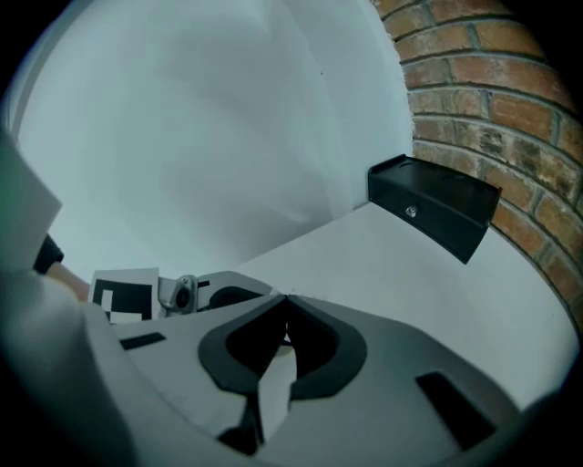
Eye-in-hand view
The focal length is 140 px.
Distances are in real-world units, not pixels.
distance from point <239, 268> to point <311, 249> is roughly 18 cm
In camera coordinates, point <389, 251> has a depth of 20 cm.
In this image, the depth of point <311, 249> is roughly 27 cm.
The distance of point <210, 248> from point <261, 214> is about 17 cm.
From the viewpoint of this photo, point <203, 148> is 20 cm away.
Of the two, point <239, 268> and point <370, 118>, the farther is point <239, 268>.
